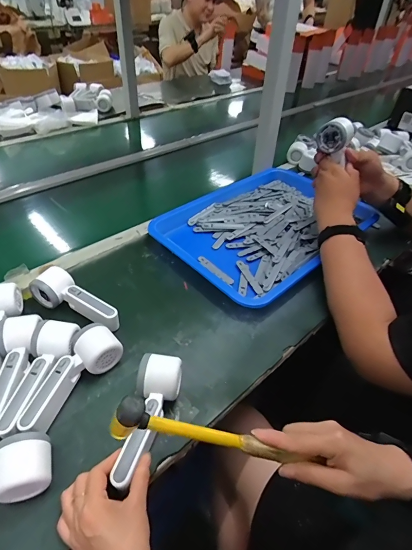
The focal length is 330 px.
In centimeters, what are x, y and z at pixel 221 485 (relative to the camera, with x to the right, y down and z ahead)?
(3.0, 40.6, 62.0)

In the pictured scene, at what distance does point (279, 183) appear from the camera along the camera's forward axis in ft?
3.027

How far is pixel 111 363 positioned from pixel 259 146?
756mm

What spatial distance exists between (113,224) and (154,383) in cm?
159.8

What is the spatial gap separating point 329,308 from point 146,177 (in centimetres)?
124.6

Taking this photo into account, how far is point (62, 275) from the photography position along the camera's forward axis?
566 millimetres

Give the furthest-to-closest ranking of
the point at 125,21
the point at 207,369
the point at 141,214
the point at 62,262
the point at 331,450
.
1. the point at 141,214
2. the point at 125,21
3. the point at 62,262
4. the point at 207,369
5. the point at 331,450

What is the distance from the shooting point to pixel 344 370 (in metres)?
0.595

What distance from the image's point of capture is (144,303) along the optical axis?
0.589 metres

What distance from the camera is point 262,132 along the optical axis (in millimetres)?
909

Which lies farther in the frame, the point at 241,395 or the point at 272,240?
the point at 272,240

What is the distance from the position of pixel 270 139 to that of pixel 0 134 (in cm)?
94.7

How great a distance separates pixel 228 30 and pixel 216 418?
2.263m

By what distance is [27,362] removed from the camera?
1.542 feet

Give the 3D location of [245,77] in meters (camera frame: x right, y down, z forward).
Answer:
(0.259, -1.298, 2.165)

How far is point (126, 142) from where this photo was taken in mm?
1339

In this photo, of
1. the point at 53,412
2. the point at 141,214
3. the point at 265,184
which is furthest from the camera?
the point at 141,214

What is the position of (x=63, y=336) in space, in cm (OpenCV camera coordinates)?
(-21.0, 9.0, 47.5)

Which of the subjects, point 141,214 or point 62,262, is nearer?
point 62,262

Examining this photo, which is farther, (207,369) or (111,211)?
(111,211)

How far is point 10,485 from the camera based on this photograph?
0.338 meters

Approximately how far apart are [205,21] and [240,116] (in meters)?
0.577

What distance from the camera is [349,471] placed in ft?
1.008
